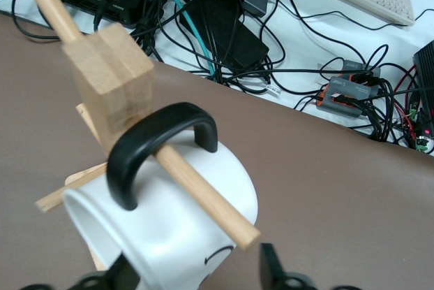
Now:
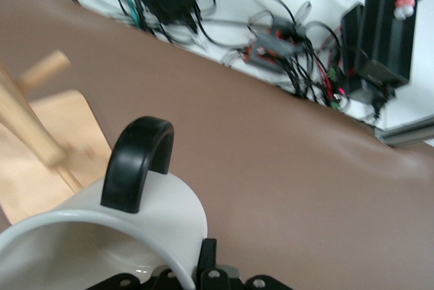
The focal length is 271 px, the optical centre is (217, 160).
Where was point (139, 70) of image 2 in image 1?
[217, 121]
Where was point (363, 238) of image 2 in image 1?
out of view
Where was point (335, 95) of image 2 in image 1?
[420, 137]
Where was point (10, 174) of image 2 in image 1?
hidden
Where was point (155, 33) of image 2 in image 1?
[231, 85]
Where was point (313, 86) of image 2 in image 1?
[393, 128]
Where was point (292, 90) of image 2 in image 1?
[369, 133]
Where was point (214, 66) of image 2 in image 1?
[288, 114]
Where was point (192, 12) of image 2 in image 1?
[264, 65]
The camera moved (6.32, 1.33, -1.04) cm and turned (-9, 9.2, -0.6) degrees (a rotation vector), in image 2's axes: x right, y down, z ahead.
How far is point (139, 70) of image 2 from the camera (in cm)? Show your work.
In image 1: (217, 121)
Lens distortion: small
With the camera's turn undone = (217, 121) rotated by (9, -9.2, 0.6) degrees = (173, 75)
Parallax in x = 173 - 139 = 34 px
Pixels from centre = 173 - 217 = -44 px
Depth = (focal length * move right - pixels from centre * move ahead) / parallax = (271 * 6.32 - (-44) * (-1.04)) / 34 = (1712.72 - 45.76) / 34 = 1666.96 / 34 = 49.0 cm
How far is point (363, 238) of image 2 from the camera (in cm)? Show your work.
In image 1: out of view, so can't triangulate
Depth ~ 61.9 cm
